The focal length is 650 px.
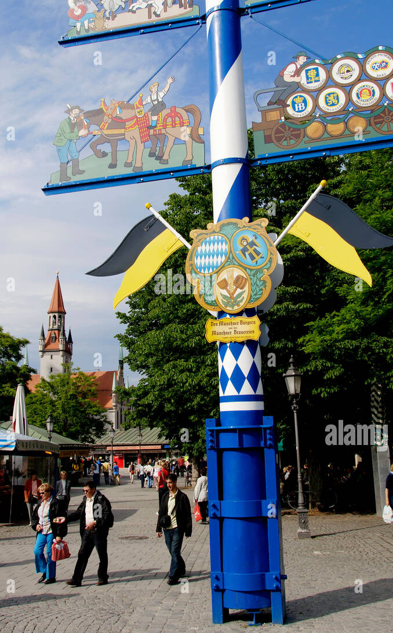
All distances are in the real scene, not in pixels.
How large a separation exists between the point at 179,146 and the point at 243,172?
0.85 metres

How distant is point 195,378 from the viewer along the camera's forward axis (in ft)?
68.1

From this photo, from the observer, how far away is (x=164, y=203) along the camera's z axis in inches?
1084

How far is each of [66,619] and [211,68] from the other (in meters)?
6.95

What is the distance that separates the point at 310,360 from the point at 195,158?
11.9 metres

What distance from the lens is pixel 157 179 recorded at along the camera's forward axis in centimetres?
806

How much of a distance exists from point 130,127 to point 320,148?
238 centimetres

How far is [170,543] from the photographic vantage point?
33.8 ft

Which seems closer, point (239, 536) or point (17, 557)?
point (239, 536)

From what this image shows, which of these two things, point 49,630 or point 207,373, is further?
point 207,373

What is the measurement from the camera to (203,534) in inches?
672

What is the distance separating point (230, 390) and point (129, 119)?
11.8 feet

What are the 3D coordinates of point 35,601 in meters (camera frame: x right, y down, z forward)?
(-2.21, 3.90, 8.95)

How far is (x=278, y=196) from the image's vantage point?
73.1 ft

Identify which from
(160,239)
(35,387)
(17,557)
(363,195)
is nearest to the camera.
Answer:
(160,239)

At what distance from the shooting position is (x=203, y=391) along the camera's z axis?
850 inches

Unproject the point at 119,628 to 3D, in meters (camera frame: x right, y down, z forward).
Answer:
(-0.85, 3.43, 7.22)

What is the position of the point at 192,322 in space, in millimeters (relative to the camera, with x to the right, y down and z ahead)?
(-151, 218, 22596)

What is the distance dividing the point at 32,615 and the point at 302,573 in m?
4.52

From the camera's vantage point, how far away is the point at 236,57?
8175 millimetres

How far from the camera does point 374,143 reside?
7.66 metres

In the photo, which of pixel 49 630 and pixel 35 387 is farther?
pixel 35 387

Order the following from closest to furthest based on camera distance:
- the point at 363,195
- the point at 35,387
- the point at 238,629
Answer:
the point at 238,629 < the point at 363,195 < the point at 35,387
